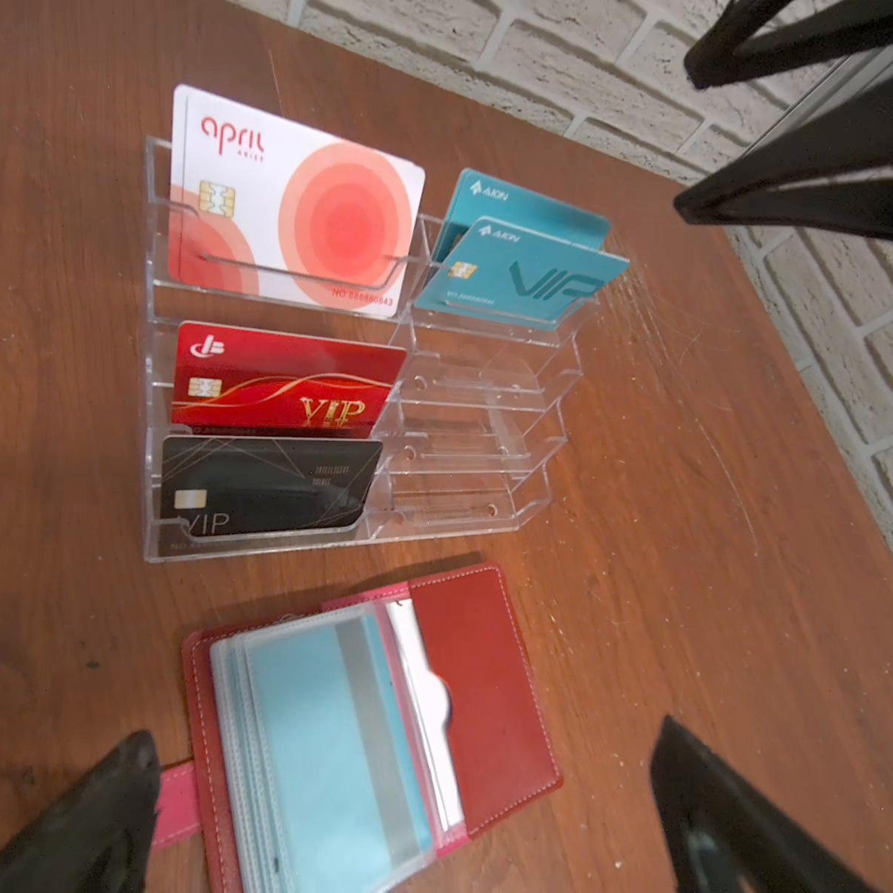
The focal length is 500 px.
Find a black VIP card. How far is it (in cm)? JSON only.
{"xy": [239, 485], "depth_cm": 19.7}
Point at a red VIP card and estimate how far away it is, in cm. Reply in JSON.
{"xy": [254, 382], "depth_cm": 19.0}
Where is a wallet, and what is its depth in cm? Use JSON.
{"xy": [373, 742], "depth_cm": 19.9}
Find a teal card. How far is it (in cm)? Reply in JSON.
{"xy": [518, 277], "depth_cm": 23.5}
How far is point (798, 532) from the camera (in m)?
0.454
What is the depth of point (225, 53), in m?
0.337
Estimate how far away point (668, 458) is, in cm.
40.3
